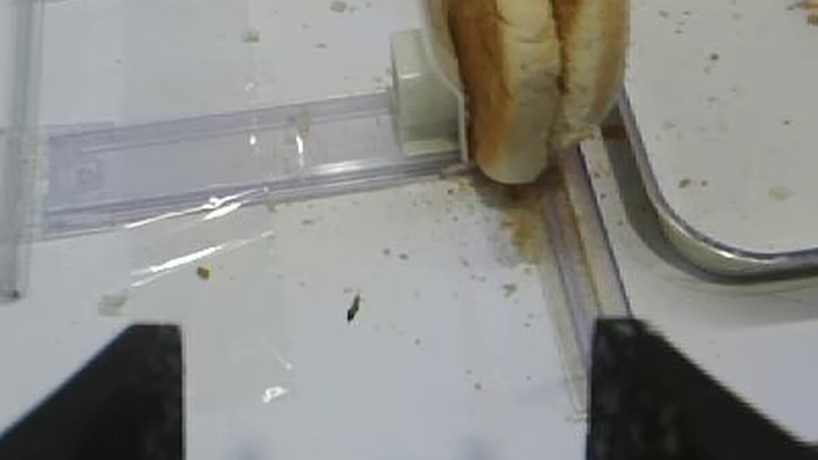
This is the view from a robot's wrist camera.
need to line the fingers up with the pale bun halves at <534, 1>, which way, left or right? right
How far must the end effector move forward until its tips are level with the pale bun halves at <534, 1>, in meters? 0.148
